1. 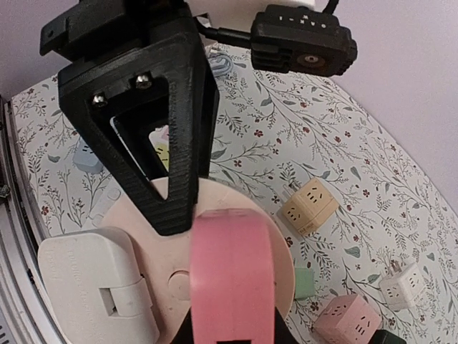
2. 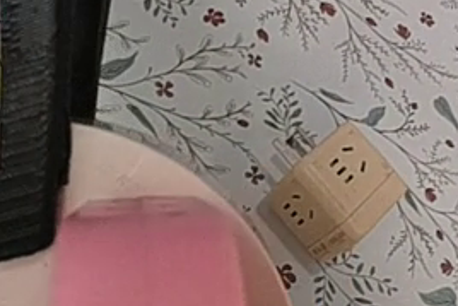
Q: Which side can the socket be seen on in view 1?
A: right
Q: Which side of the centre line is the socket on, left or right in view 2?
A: right
